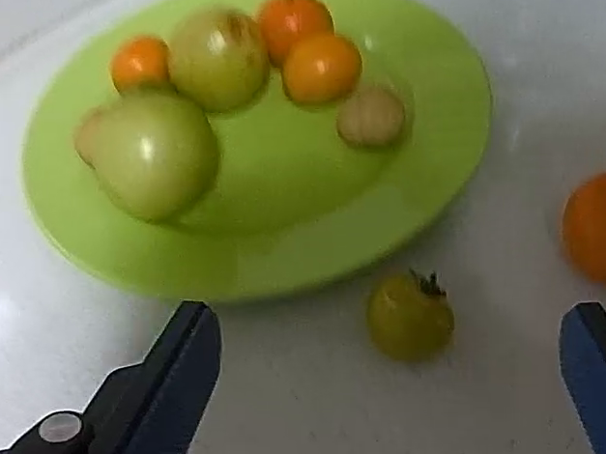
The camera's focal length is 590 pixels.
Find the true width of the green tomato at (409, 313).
27 millimetres

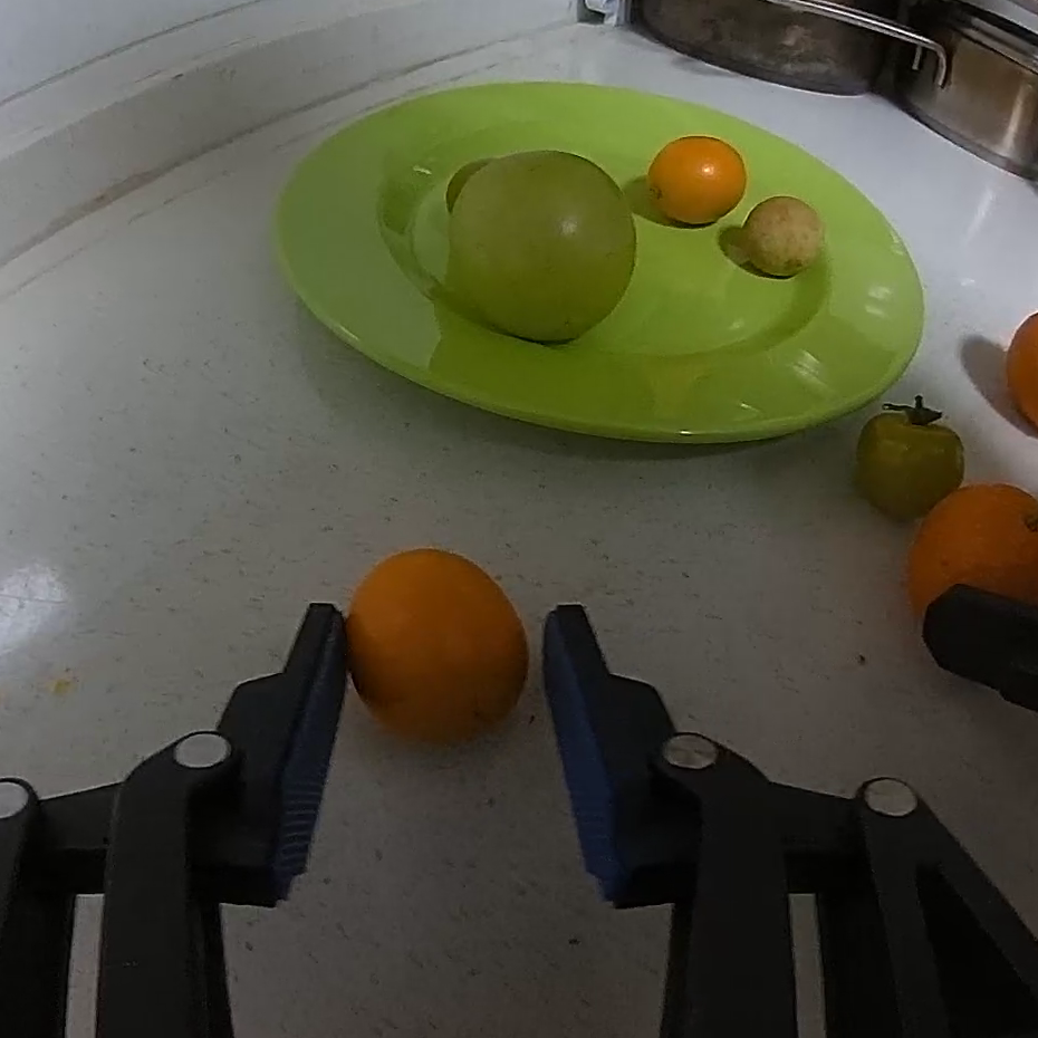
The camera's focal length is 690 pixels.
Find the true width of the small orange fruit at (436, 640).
30 millimetres

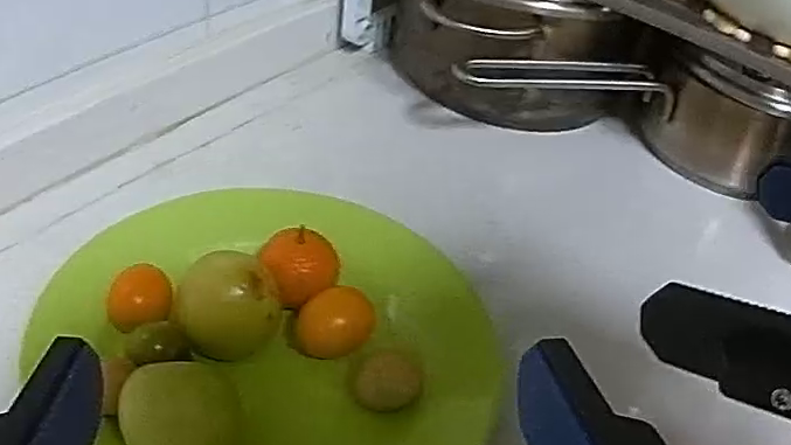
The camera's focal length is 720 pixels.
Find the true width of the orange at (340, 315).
37 millimetres

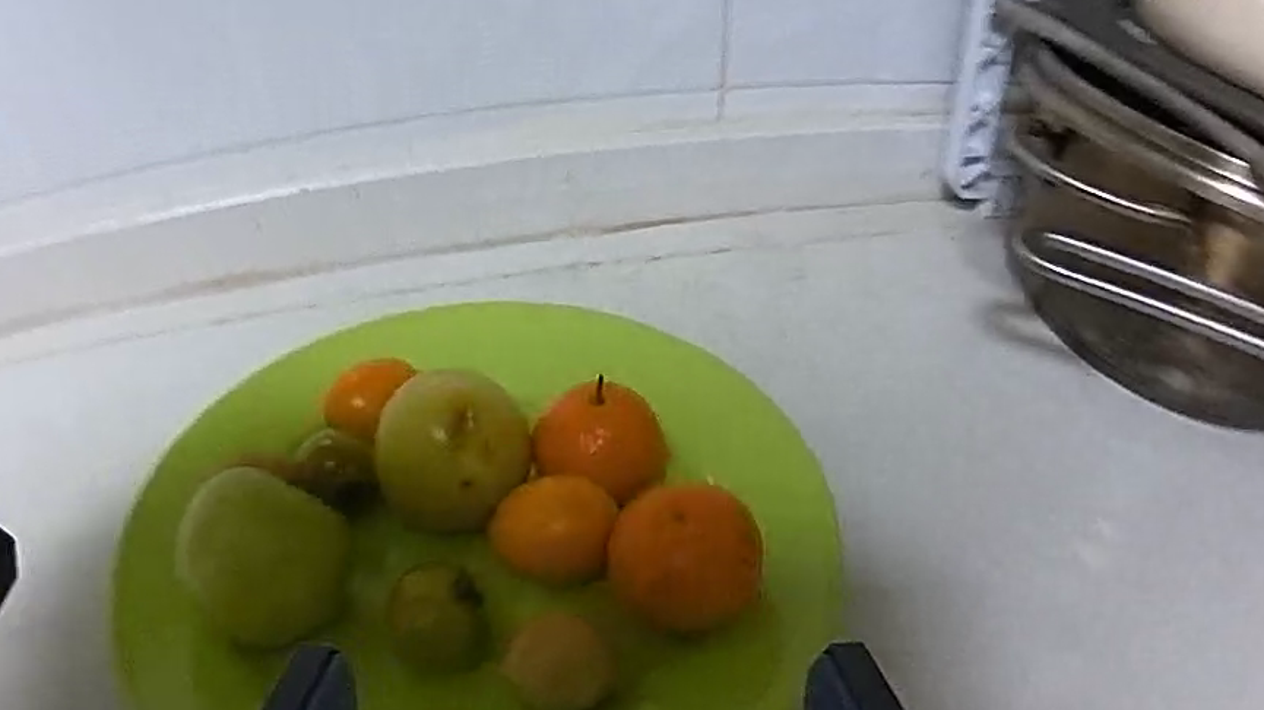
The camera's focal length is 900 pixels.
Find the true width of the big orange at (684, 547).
40 millimetres

